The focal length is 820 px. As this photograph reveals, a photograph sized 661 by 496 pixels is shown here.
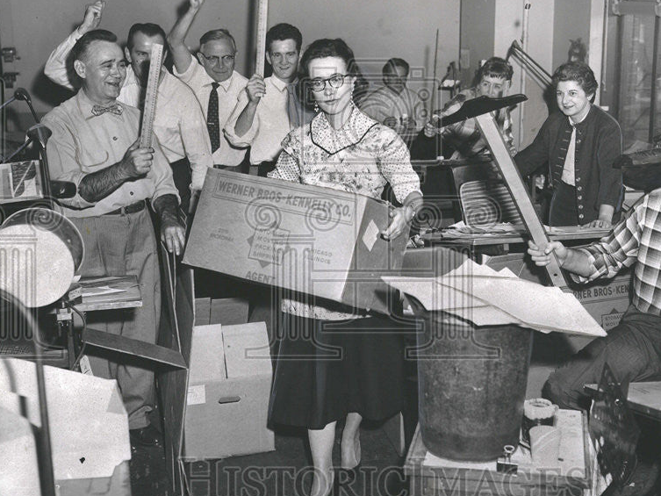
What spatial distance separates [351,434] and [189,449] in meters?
0.70

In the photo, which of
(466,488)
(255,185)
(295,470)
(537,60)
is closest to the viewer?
(466,488)

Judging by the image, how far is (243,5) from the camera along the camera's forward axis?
20.1 feet

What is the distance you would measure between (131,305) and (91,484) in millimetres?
668

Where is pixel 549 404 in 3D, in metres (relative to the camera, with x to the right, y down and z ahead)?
(0.75, 0.54, 2.80)

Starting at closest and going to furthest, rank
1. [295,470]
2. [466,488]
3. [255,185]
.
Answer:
[466,488] → [255,185] → [295,470]

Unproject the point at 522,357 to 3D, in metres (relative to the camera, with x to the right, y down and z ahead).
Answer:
(0.59, 0.34, 2.52)

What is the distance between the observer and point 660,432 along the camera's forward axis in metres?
3.02

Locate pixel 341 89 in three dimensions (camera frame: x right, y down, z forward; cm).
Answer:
(4, -59, 304)

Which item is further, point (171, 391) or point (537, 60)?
point (537, 60)

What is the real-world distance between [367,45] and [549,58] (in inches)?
61.6

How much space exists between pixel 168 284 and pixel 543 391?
166cm

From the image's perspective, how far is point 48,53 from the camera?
5761mm

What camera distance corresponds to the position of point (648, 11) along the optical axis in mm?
4806

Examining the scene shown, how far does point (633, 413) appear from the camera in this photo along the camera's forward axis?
2.83m

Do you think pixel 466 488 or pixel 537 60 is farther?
pixel 537 60

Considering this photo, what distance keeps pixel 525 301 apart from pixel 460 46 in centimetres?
455

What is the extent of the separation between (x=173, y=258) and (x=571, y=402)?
1762mm

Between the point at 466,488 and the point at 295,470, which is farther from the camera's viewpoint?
the point at 295,470

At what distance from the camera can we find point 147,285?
12.4 feet

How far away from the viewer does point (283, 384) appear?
319cm

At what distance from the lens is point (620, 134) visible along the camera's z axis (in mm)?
4151

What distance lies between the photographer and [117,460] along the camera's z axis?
9.06 ft
